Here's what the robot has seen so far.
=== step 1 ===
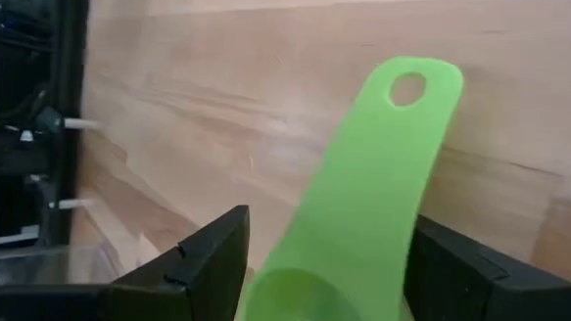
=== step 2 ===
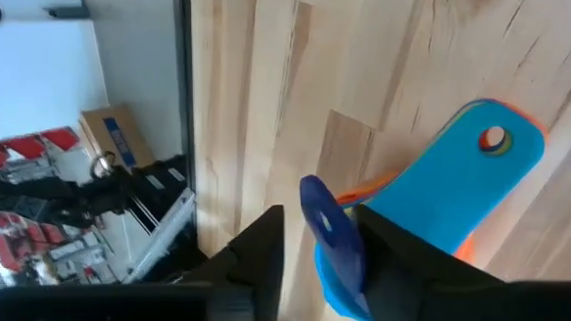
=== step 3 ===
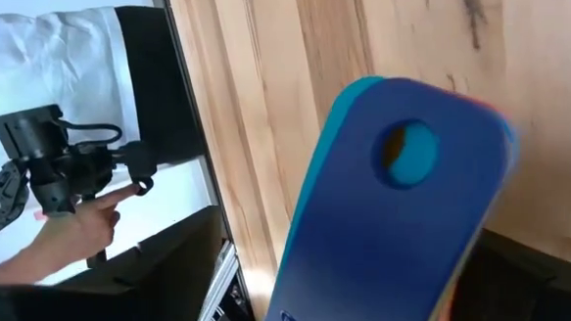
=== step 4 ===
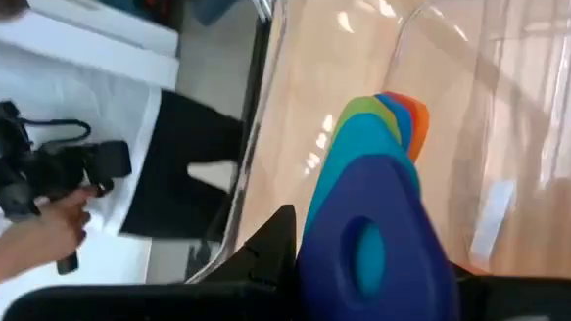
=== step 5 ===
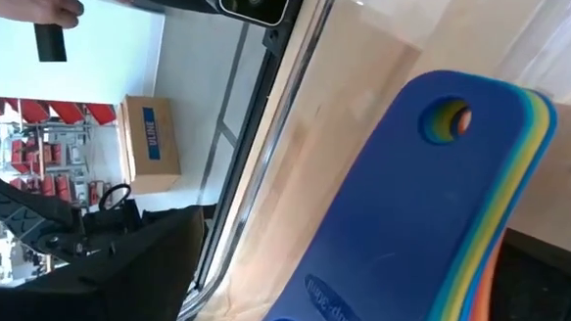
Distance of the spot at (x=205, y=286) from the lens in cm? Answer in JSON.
{"result_cm": 34.5}
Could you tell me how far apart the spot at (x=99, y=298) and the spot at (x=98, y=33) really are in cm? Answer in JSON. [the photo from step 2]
{"result_cm": 382.9}
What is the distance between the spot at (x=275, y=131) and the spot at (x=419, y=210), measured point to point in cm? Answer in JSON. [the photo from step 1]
{"result_cm": 8.0}
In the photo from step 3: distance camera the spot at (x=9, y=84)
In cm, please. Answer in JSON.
{"result_cm": 60.1}
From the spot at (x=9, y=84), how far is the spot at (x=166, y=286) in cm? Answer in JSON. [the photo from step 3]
{"result_cm": 74.6}
